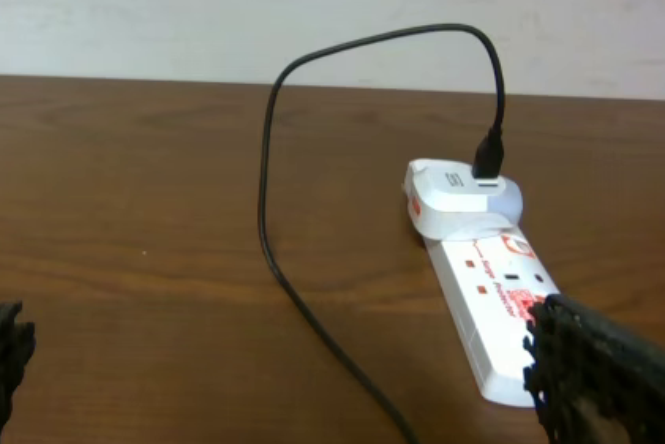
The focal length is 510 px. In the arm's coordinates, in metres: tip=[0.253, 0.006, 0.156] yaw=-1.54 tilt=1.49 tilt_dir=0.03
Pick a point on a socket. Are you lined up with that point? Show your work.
Socket: at (496, 294)
Spot straight below the gripper: below the image
Error right in the image ≈ 0.135 m
Error up in the image ≈ 0.158 m
Image right, in the arm's axes = (cos(yaw), sin(yaw)) = (cos(-1.54), sin(-1.54)) = (0.031, -1.000)
Image up, in the arm's axes = (-sin(yaw), cos(yaw)) = (1.000, 0.031)
Move = error right × image right + error up × image up = 0.135 × (0.031, -1.000) + 0.158 × (1.000, 0.031) = (0.162, -0.130) m
Target = tip + move = (0.253, 0.006) + (0.162, -0.130) = (0.415, -0.124) m
Length of the move = √(0.162² + (-0.130)²) = 0.208 m
Lined up (within 0.02 m)? 0.208 ≥ 0.02, so no
